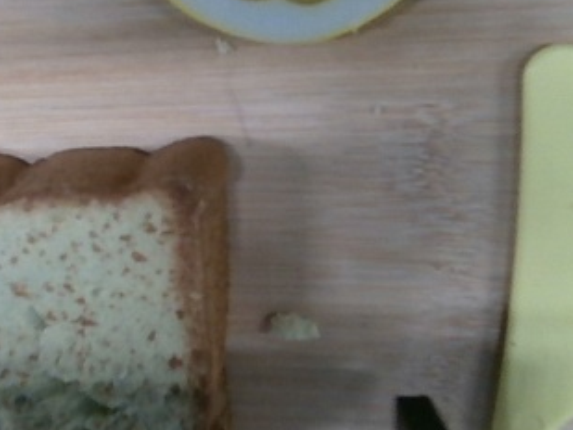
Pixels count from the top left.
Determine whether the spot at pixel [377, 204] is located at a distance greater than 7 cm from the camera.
yes
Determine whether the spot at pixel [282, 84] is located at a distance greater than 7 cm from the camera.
yes
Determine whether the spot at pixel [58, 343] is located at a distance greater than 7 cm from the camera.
yes
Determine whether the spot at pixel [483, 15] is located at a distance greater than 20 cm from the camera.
no
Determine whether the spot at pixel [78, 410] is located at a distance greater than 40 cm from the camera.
no
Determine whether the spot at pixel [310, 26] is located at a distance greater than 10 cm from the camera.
yes
